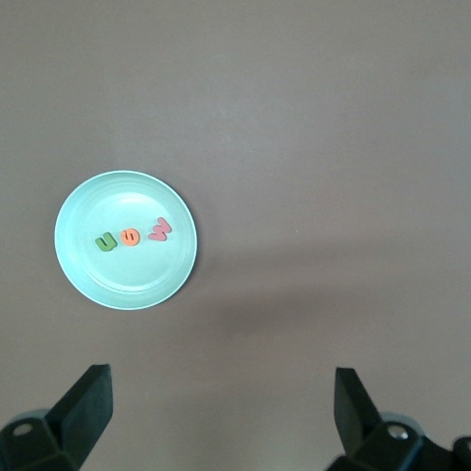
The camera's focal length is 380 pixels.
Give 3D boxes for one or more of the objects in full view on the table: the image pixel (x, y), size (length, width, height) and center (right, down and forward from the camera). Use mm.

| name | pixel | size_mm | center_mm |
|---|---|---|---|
| turquoise plate | [125, 239] | [193, 192, 22] | [-154, 8, 552] |

